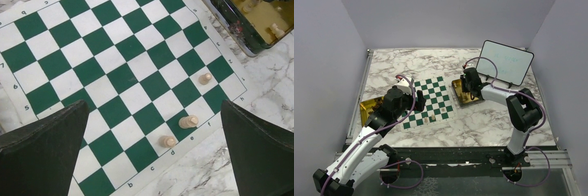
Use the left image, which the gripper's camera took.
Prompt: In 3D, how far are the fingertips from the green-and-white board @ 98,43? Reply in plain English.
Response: From the fingertips, the distance to the green-and-white board @ 98,43 comes to 23.8 centimetres.

